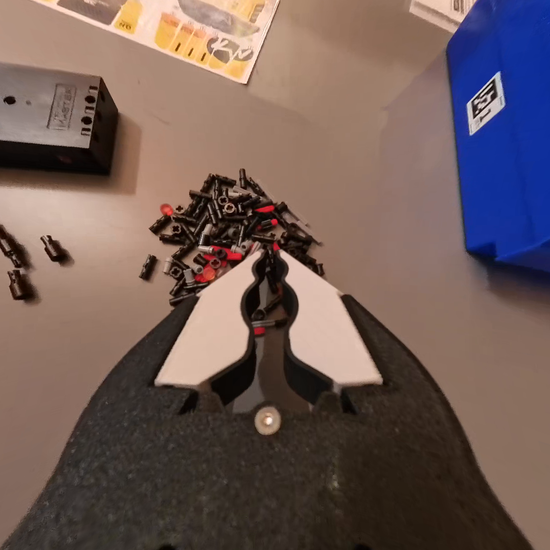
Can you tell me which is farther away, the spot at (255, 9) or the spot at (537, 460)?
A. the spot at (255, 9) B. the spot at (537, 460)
A. the spot at (255, 9)
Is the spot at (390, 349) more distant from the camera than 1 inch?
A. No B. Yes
B. Yes
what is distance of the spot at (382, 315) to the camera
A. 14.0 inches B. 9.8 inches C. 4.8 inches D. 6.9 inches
D. 6.9 inches
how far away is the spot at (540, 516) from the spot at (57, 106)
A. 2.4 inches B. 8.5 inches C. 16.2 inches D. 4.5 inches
C. 16.2 inches
